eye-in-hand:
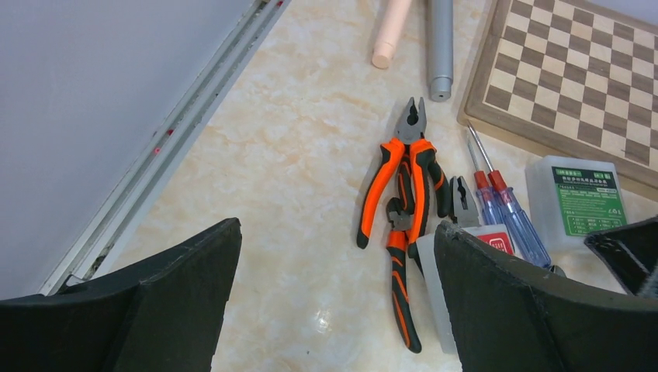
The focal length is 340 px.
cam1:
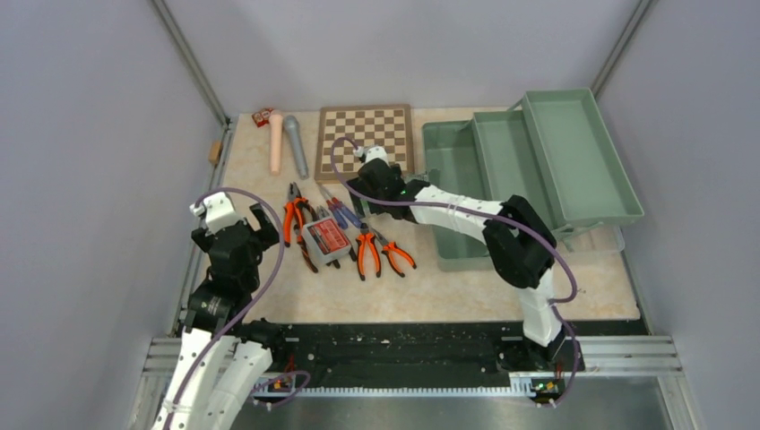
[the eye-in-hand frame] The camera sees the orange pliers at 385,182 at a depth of 0.375 metres.
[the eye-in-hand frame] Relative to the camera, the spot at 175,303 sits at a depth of 0.090 metres.
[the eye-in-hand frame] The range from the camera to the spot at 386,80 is 0.453 metres.
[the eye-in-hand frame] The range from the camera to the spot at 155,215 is 0.360 metres.
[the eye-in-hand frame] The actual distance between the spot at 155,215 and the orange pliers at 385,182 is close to 0.253 metres.
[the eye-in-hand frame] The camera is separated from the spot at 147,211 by 0.361 metres.
